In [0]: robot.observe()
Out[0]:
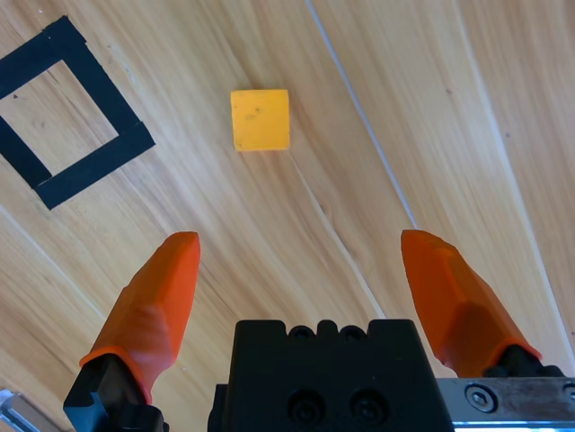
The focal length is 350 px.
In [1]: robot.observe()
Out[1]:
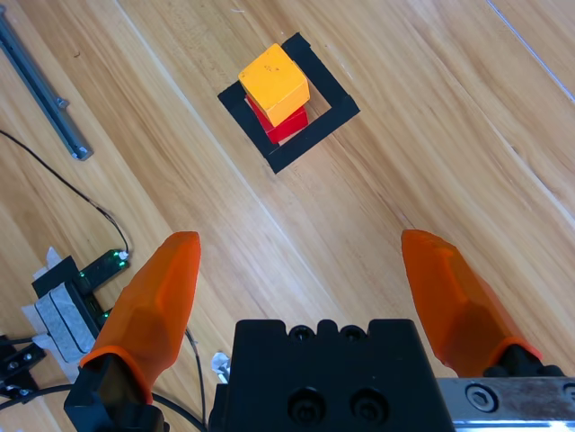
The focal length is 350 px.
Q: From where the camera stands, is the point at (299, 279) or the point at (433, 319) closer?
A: The point at (433, 319) is closer to the camera.
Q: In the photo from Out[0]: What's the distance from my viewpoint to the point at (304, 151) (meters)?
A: Its depth is about 0.289 metres.
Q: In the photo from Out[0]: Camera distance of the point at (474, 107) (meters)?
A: Depth: 0.295 metres.
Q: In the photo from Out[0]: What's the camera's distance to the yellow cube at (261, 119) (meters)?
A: 0.240 metres, roughly.
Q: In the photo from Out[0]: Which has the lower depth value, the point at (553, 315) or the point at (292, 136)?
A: The point at (292, 136), I think.
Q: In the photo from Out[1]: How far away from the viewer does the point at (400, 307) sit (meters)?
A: It's 0.329 metres away.
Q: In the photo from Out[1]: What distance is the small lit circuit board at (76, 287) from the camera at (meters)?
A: That's 0.354 metres.
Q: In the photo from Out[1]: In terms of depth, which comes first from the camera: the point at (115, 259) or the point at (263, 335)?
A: the point at (263, 335)
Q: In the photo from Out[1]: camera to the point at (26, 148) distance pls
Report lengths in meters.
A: Close to 0.382 metres.
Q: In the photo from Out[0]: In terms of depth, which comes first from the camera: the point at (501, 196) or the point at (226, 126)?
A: The point at (226, 126).
